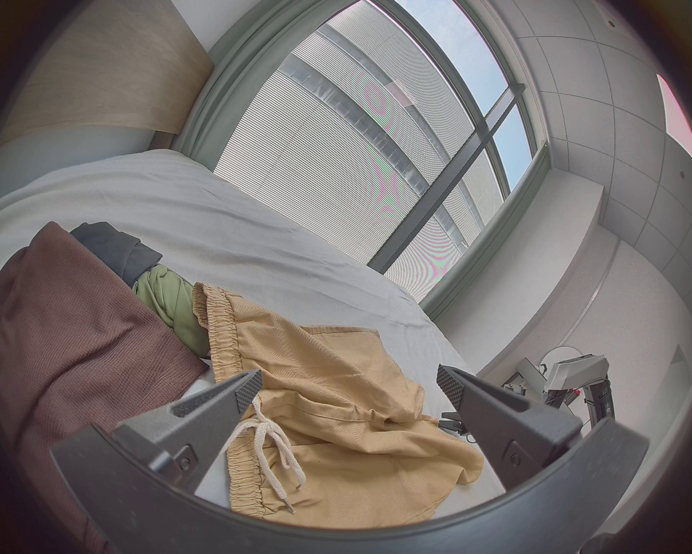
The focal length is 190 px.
i need the depth for the surface at (x=308, y=386)
Report lengths in centimeters. Leave out the unit.
19.4
i need the depth for the surface at (x=516, y=248)
Report lengths in centimeters. Leave out the unit.
162.4
i need the depth for the surface at (x=212, y=332)
Report lengths in centimeters. Leave out the unit.
15.8
i need the depth for the surface at (x=198, y=209)
Report lengths in centimeters. Leave out the unit.
41.5
